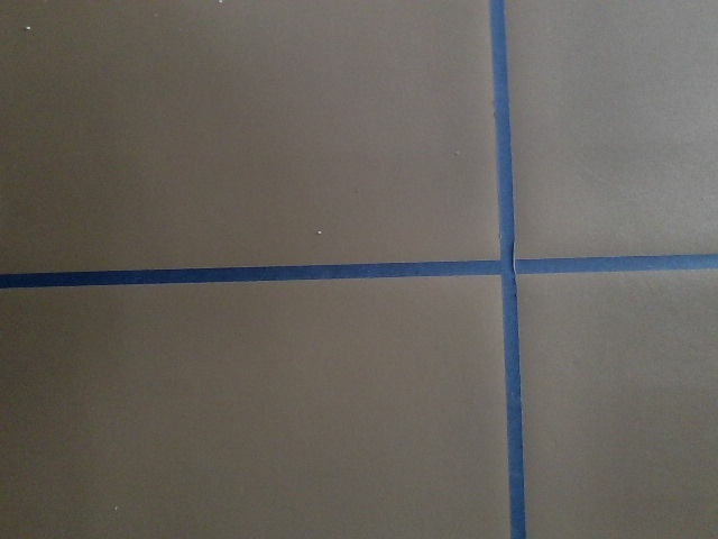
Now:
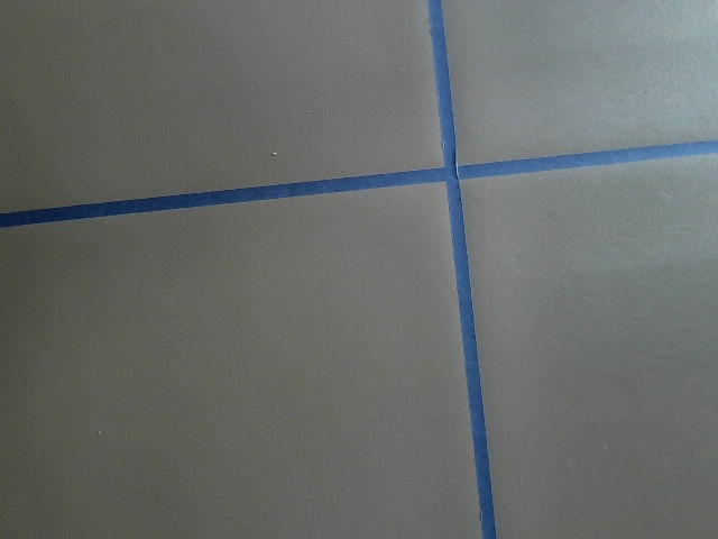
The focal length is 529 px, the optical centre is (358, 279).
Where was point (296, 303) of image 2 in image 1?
[330, 393]
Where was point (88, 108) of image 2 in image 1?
[133, 172]
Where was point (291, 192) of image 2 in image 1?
[334, 274]
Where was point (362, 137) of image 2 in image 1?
[414, 221]
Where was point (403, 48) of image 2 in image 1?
[465, 130]
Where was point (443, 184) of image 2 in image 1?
[498, 278]
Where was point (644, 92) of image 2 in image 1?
out of view
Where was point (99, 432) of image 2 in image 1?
[113, 510]
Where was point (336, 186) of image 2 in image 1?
[382, 272]
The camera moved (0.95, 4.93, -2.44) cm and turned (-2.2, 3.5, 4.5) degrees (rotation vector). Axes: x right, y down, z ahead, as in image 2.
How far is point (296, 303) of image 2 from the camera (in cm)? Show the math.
In image 1: (330, 393)
Lens distortion: small
Corrected for the turn = (330, 393) rotated by (2.2, -3.5, -4.5) degrees = (306, 375)
Disparity in y = 375 − 303 = 72 px
Pixels from centre = 375 − 279 = 96 px
Depth = (focal length × move down − pixels from centre × move ahead) / disparity = (529 × 4.93 − 96 × (-2.44)) / 72 = (2607.97 − (-234.24)) / 72 = 2842.21 / 72 = 39.5 cm
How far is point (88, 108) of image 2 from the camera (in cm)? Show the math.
In image 1: (133, 172)
Lens distortion: small
Corrected for the turn = (133, 172) rotated by (2.2, -3.5, -4.5) degrees = (83, 167)
Disparity in y = 167 − 108 = 59 px
Pixels from centre = 167 − 279 = -112 px
Depth = (focal length × move down − pixels from centre × move ahead) / disparity = (529 × 4.93 − (-112) × (-2.44)) / 59 = (2607.97 − 273.28) / 59 = 2334.69 / 59 = 39.6 cm
